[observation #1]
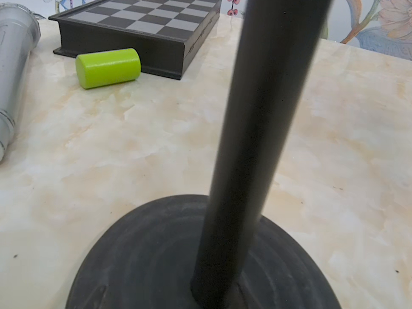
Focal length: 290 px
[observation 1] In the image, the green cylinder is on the left.
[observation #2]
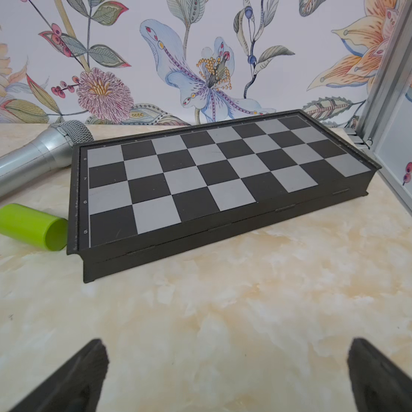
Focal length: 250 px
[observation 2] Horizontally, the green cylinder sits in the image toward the left.
